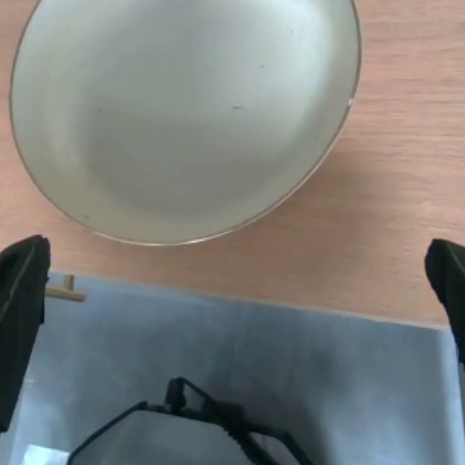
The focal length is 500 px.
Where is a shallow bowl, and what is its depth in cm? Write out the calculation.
Pixel: (182, 107)
Opposite edges: (11, 119), (345, 119)
Size in the image = 345 - 11 = 334 px
Actual size: about 14.3 cm
Depth = focal length * actual size / size in the image = 500 * 14.3 / 334 = 21.4 cm
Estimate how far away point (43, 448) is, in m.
1.041
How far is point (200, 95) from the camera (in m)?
0.231
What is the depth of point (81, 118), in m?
0.242
